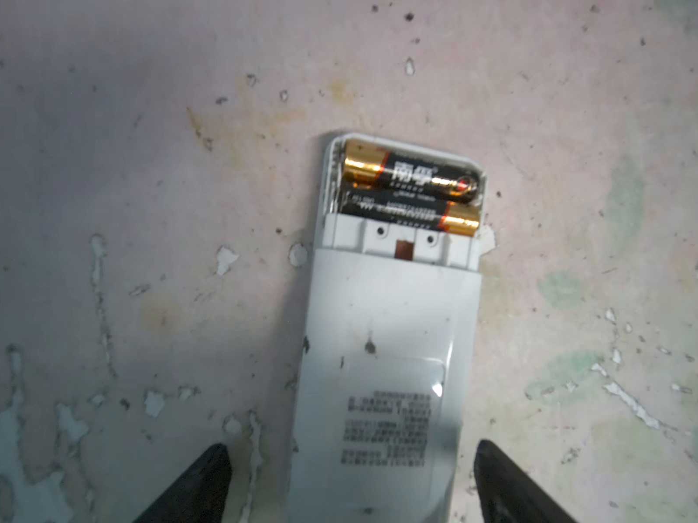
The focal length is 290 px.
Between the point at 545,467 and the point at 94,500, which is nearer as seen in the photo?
the point at 94,500

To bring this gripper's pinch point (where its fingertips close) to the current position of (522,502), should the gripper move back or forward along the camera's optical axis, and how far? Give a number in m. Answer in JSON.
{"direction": "back", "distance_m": 0.027}

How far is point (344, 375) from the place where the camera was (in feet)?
0.268

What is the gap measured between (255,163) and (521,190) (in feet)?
0.311

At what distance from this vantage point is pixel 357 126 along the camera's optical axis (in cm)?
10.2

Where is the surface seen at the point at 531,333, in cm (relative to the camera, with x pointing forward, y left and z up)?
(11.0, -7.0, -2.6)

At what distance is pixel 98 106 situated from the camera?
3.60 inches

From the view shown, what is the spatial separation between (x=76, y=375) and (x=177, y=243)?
1.93 inches

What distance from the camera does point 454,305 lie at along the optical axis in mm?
88

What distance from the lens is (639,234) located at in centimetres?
11.7

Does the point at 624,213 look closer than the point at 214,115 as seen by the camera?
No

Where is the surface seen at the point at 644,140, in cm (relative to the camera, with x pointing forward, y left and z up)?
(11.8, -11.4, 4.3)

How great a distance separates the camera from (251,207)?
97mm

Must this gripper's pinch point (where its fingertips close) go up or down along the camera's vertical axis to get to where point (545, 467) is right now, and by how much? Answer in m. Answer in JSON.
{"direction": "down", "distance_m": 0.018}

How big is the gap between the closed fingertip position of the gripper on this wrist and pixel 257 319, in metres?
0.050

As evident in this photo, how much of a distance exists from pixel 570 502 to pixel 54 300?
0.198m

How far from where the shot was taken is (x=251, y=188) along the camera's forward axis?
0.097m

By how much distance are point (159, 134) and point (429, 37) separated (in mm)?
93

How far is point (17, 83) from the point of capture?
3.50 inches

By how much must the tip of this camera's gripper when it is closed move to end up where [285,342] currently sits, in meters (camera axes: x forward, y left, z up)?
(0.007, 0.021, 0.032)

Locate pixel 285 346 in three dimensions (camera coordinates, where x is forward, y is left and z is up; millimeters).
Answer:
(97, 21, -27)

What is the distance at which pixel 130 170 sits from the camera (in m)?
0.092

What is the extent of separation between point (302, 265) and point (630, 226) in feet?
0.421

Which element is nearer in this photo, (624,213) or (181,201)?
(181,201)

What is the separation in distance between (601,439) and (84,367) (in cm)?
19.0
